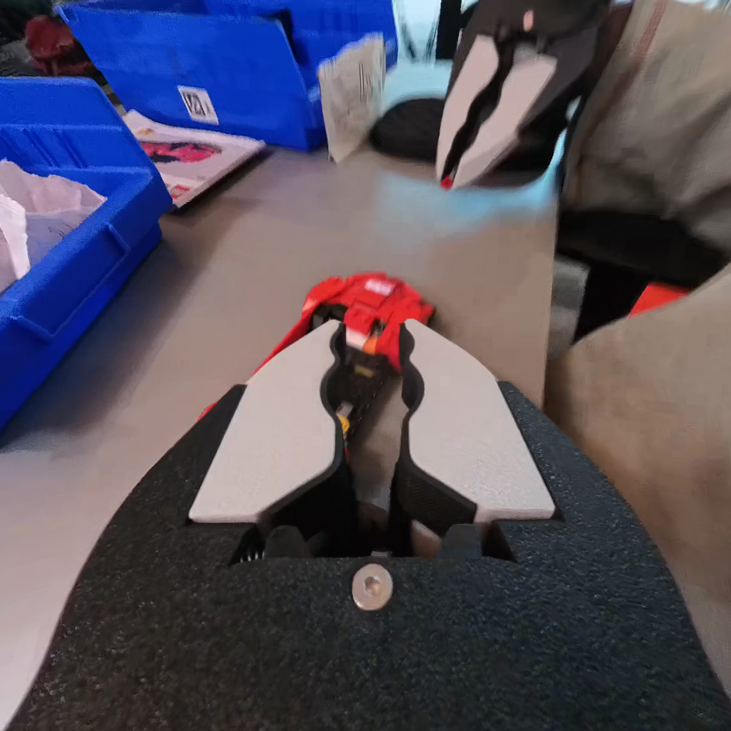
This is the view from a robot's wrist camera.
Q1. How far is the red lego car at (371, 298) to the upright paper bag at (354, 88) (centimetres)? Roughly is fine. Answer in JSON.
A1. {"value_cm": 27}

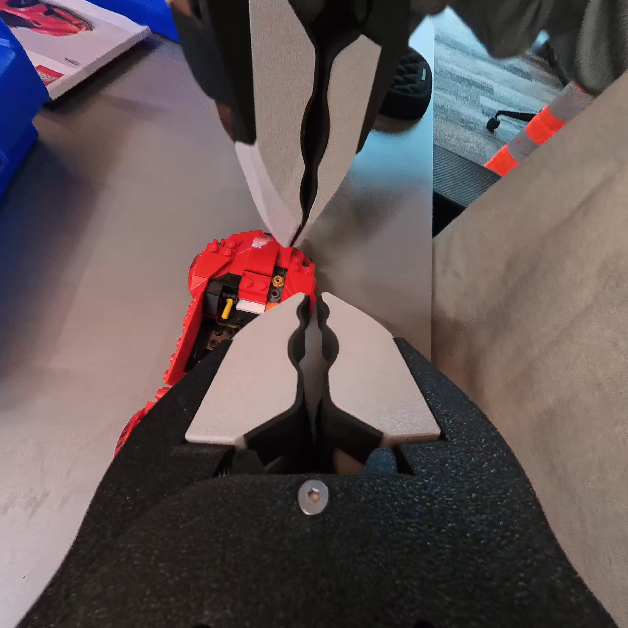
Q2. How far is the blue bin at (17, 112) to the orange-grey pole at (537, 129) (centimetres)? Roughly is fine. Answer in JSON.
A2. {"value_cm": 109}

